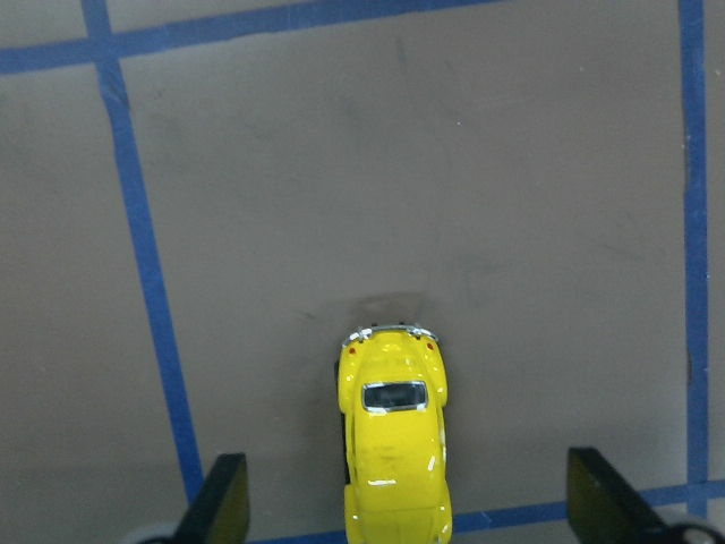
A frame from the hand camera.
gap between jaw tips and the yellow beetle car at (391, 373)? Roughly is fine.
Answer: about 2 inches
